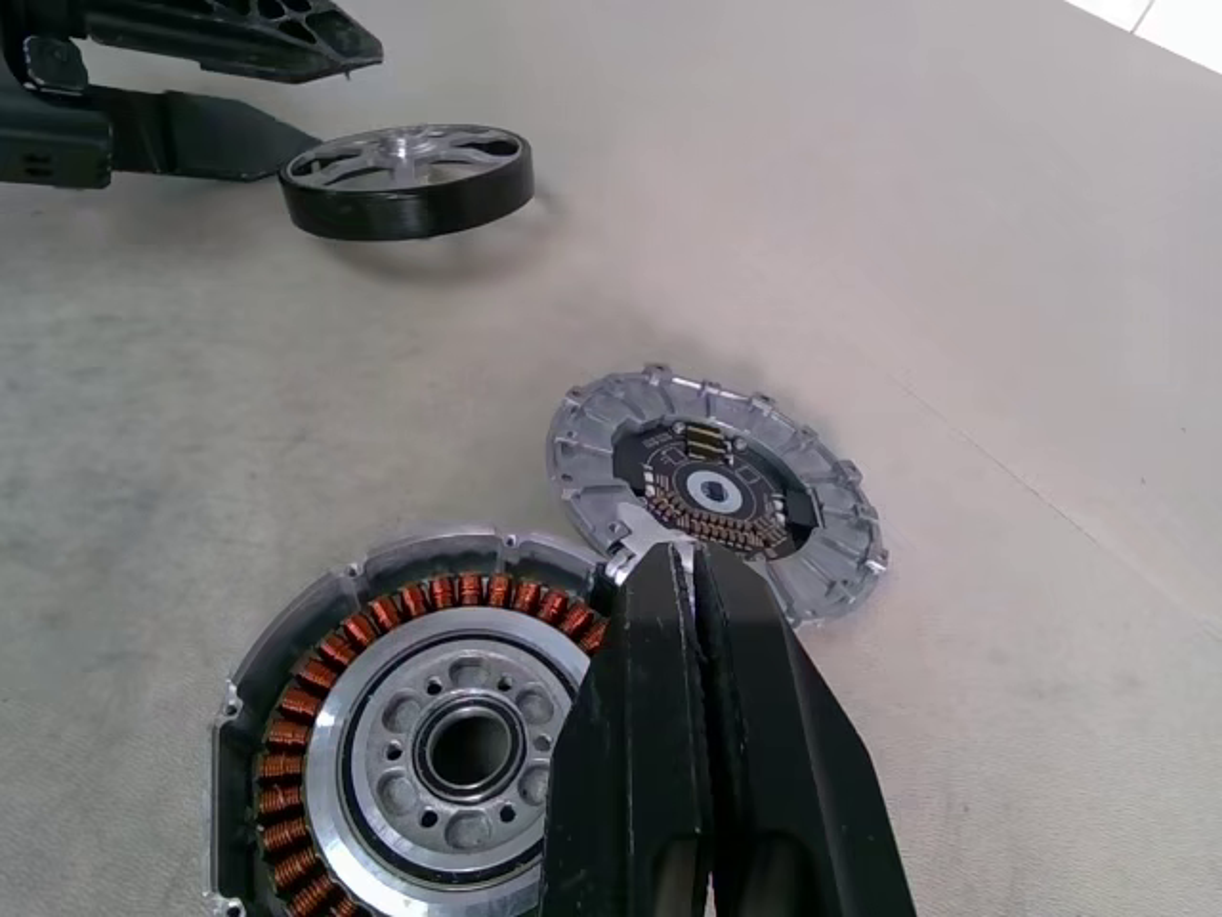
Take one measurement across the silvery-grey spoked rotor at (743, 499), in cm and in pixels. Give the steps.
True size ~ 8.6 cm
Edge pixels: (549, 447), (879, 536)
Apparent size = sqrt((879 - 549)**2 + (536 - 447)**2) = 342 px
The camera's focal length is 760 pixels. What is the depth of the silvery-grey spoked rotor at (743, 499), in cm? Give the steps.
Depth = focal length * true size / apparent size = 760 * 8.6 / 342 = 19.1 cm
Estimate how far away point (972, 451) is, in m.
0.227
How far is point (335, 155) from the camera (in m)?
0.241
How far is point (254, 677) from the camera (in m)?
0.136
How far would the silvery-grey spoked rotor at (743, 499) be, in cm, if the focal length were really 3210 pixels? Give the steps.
Depth = focal length * true size / apparent size = 3210 * 8.6 / 342 = 80.7 cm
